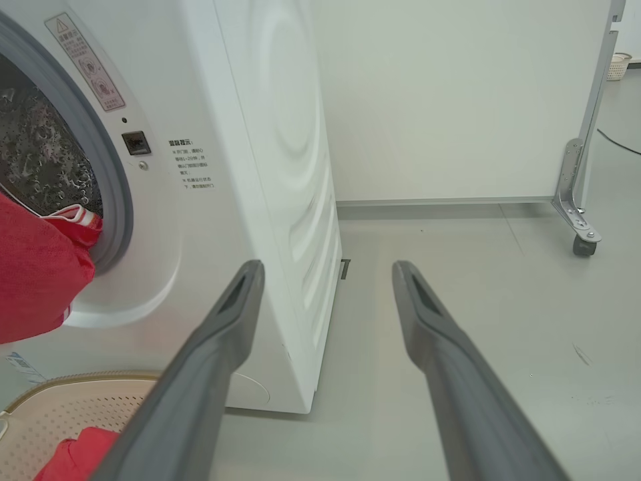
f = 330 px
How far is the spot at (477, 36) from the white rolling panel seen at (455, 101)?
130 mm
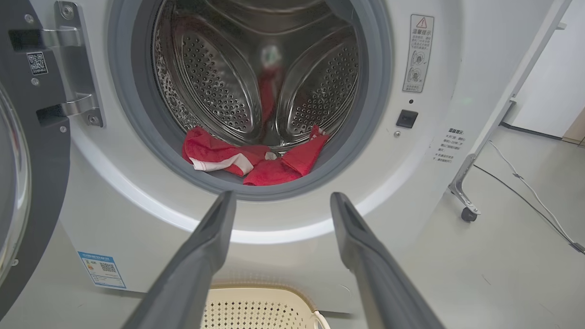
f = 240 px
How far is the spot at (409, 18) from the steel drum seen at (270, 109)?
441 mm
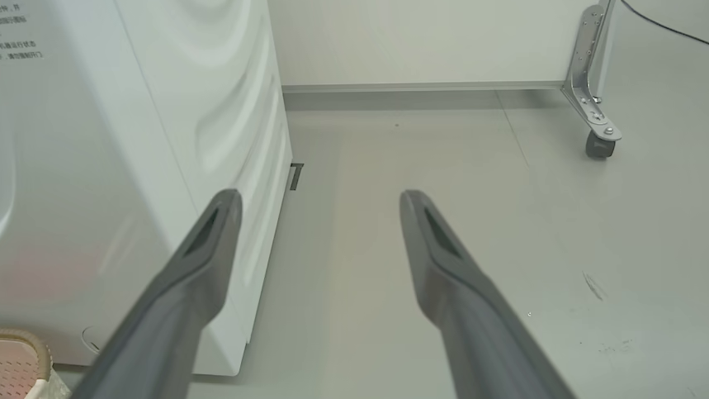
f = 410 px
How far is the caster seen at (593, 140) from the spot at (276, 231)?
597 mm
